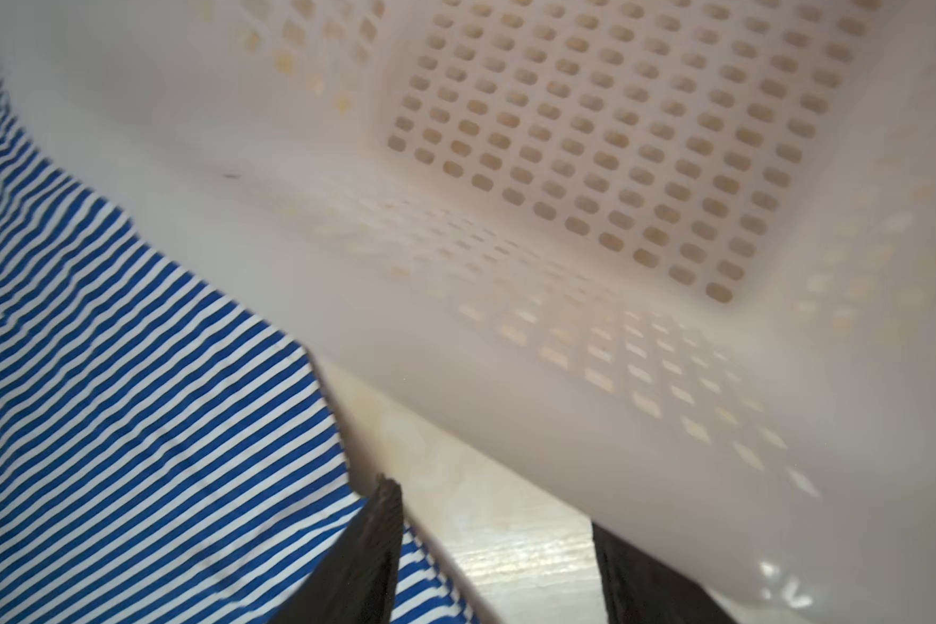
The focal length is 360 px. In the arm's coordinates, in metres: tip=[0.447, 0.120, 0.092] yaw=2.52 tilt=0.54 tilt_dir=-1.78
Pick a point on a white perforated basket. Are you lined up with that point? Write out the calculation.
White perforated basket: at (607, 153)
Spot straight below the gripper: (530, 411)
Error right in the picture ≈ 0.035 m
Error up in the picture ≈ 0.109 m
Picture right, in the arm's axes = (cos(yaw), sin(yaw)) = (cos(2.52), sin(2.52)) = (-0.813, 0.582)
Picture up, in the arm's axes = (-sin(yaw), cos(yaw)) = (-0.582, -0.813)
Move = error right · picture right + error up · picture up = 0.035 · (-0.813, 0.582) + 0.109 · (-0.582, -0.813) = (-0.092, -0.068) m
Target = tip + move = (0.447, 0.120) + (-0.092, -0.068) = (0.355, 0.052) m
Length of the move = √((-0.092)² + (-0.068)²) = 0.114 m
Lined up (within 0.02 m)? 0.114 ≥ 0.02, so no
